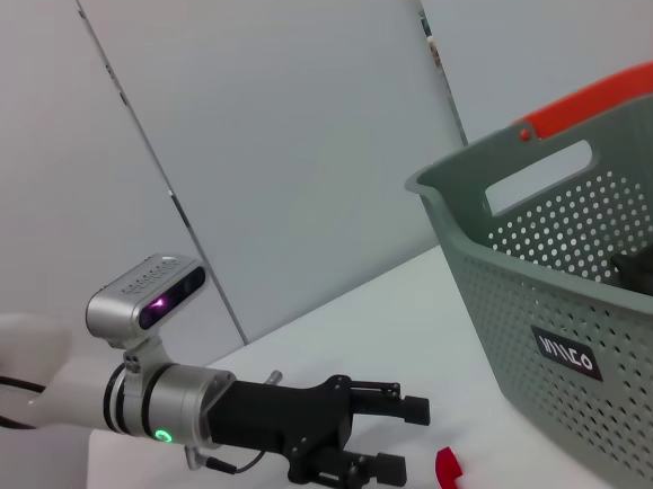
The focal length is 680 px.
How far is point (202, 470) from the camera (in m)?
0.63
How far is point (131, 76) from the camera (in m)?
0.80
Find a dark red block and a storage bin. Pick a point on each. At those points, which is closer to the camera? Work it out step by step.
Dark red block: at (450, 468), depth ~ 48.1 cm
Storage bin: at (632, 321), depth ~ 31.7 cm
Compare the depths: 31.7 < 48.1
Closer: storage bin
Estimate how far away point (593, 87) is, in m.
0.57
